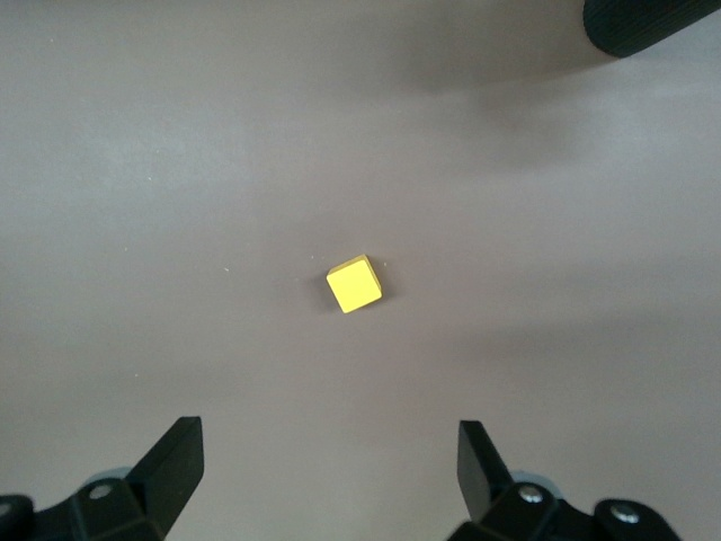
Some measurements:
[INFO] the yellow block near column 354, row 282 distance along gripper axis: 34.0 cm
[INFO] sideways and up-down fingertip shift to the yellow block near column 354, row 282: right by 0.4 cm, then up by 0.9 cm
